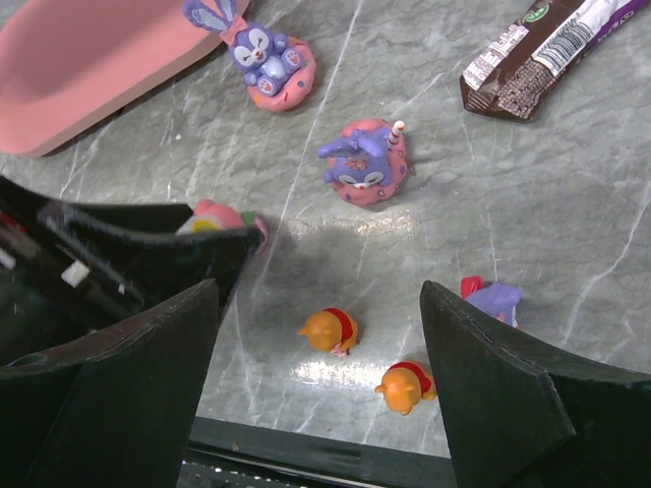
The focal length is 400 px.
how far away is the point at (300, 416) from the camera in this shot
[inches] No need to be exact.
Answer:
About 12 inches.
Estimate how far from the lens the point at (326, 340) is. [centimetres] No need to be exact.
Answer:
Close to 26 centimetres.
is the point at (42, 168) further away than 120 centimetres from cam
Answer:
No.
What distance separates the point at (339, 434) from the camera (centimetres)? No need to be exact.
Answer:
Roughly 29 centimetres.
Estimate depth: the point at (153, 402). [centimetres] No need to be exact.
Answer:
The point at (153, 402) sits about 10 centimetres away.
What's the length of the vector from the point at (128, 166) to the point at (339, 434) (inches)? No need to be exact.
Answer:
Approximately 13 inches.
